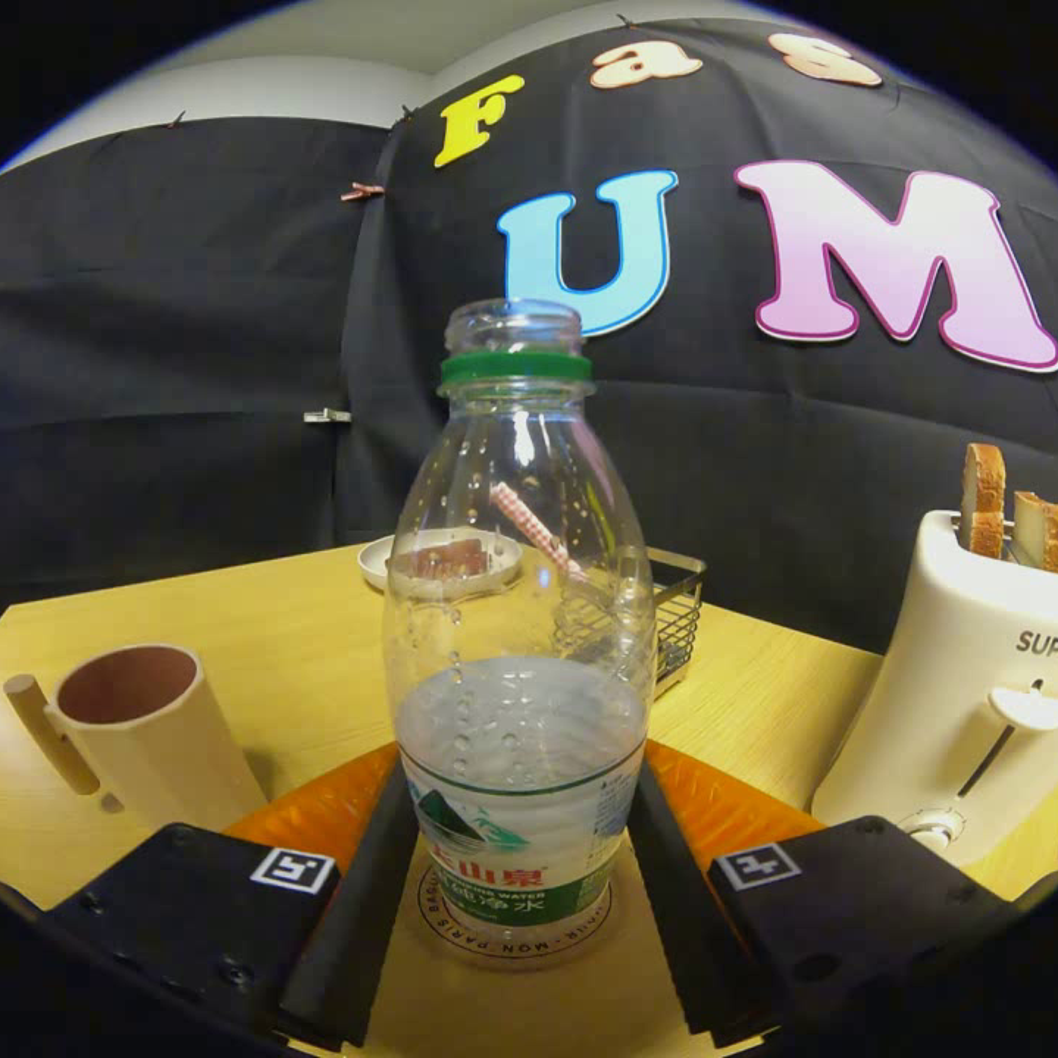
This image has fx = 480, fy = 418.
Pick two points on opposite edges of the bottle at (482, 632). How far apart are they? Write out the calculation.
True size ≈ 5.8 cm
Edge pixels: (384, 640), (652, 621)
Size in the image = sqrt((652 - 384)^2 + (640 - 621)^2) = 269 px
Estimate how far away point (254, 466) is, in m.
0.89
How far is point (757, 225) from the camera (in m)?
0.36
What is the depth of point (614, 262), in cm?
50.6
